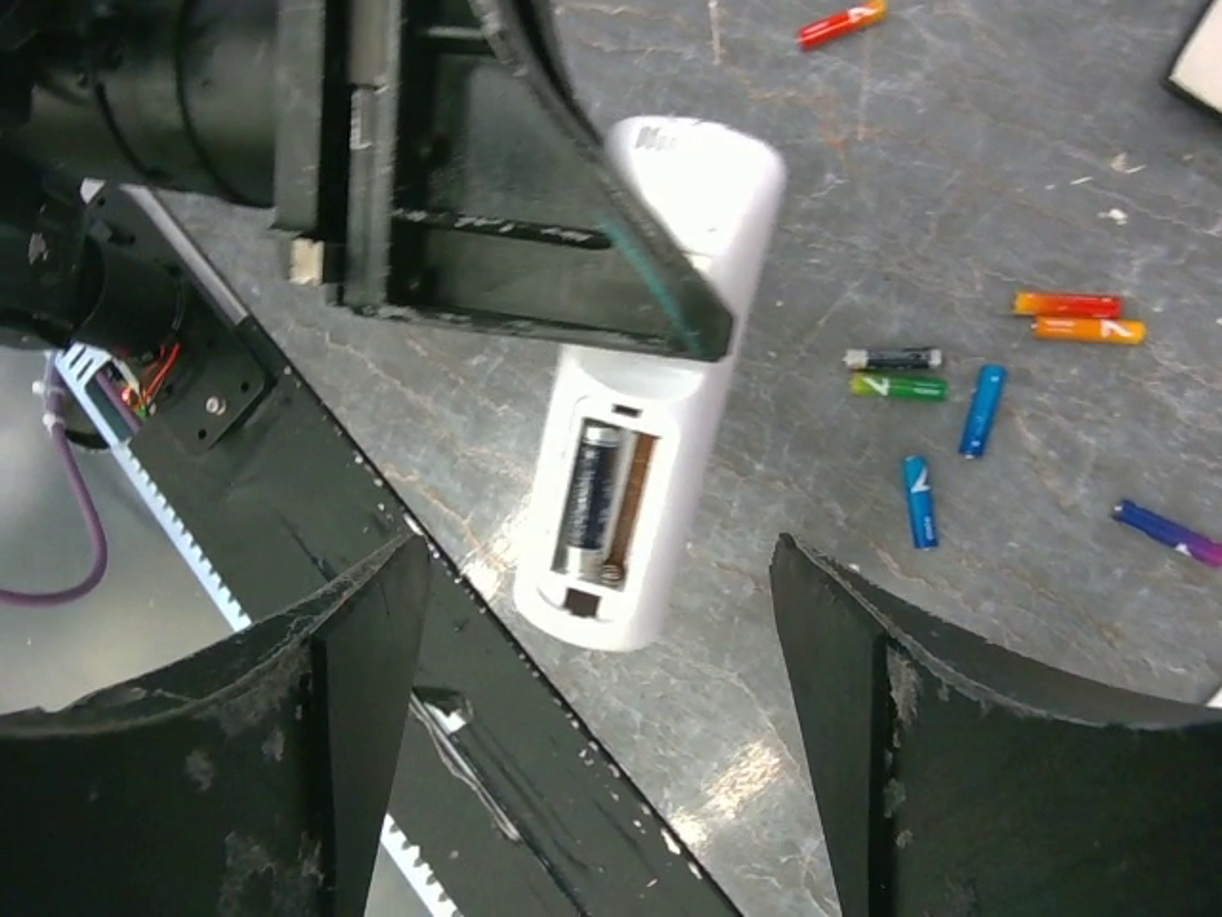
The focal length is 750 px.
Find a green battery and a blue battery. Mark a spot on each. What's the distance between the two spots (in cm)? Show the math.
Green battery: at (867, 383), depth ≈ 35.1 cm
Blue battery: at (990, 383), depth ≈ 33.8 cm
Difference across the image ≈ 5.2 cm
Depth difference = 35.1 - 33.8 = 1.3 cm
Distance = √(difference across the image² + depth difference²) = √(5.2² + 1.3²) = 5.4 cm
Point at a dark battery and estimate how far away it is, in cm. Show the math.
Pixel: (596, 469)
Edges: (583, 576), (601, 424)
Apparent size = √((601 - 583)² + (576 - 424)²) = 153 px
True size ≈ 4.2 cm
Depth = focal length · true size / apparent size = 750 · 4.2 / 153 = 20.6 cm
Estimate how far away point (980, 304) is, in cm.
35.0
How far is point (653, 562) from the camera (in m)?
0.201
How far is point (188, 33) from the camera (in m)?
0.169
